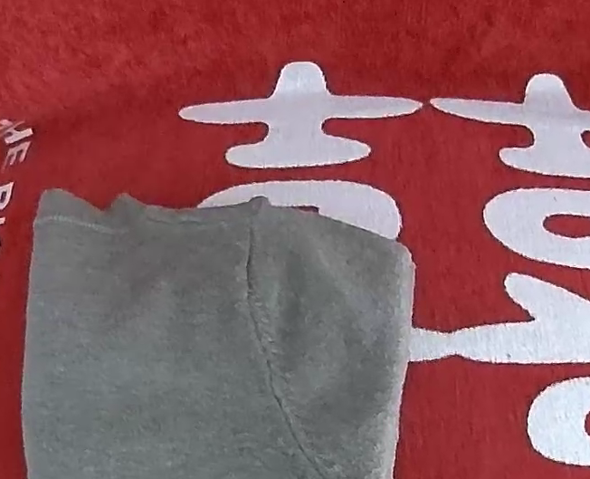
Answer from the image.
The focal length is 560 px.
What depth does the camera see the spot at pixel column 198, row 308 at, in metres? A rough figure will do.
approx. 0.32 m
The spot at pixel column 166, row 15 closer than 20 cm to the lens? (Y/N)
N
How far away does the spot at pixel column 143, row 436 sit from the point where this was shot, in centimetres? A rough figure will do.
approx. 29 cm
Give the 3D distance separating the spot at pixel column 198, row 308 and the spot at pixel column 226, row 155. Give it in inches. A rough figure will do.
approx. 6 in
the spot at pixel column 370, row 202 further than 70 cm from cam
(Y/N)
N
